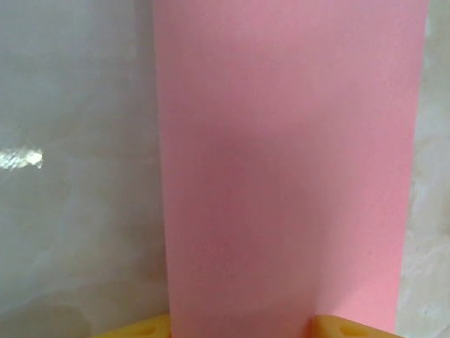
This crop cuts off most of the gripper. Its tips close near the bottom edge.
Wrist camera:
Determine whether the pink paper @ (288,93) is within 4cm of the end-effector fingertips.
No.
